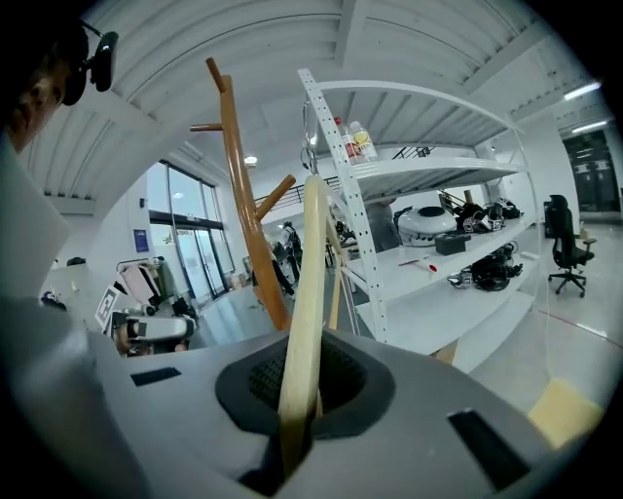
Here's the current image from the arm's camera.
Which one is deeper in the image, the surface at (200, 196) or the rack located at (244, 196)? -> The surface at (200, 196).
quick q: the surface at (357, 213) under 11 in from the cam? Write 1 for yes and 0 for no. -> 0
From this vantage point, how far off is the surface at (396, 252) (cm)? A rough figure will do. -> 87 cm.
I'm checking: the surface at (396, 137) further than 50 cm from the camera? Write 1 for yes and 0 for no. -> 1
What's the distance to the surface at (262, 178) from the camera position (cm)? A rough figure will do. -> 510 cm.
